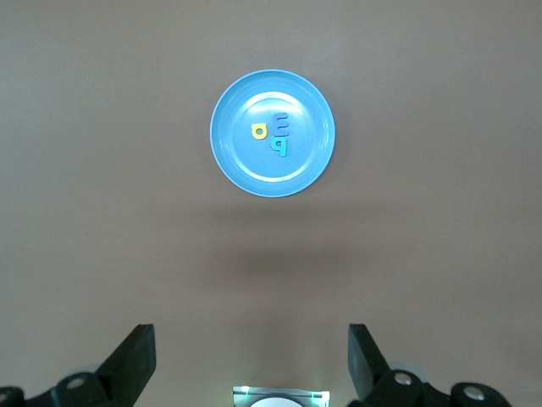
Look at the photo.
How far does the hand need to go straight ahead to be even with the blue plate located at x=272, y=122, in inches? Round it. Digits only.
15

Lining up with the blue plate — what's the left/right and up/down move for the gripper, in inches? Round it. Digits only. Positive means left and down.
(0, -7)

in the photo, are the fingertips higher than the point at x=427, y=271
no

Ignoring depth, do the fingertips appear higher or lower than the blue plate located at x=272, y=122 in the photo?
lower

